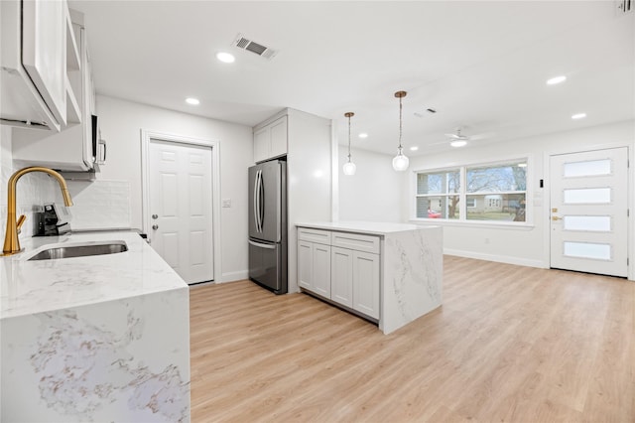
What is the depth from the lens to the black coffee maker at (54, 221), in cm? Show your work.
Opposite edges: (34, 219), (71, 219)
True size parallel to the image plane ≈ 29.7 cm
Size in pixels = 71 - 34 = 37 px
Focal length ≈ 270 px
Depth = focal length · true size / size in pixels = 270 · 29.7 / 37 = 216.7 cm
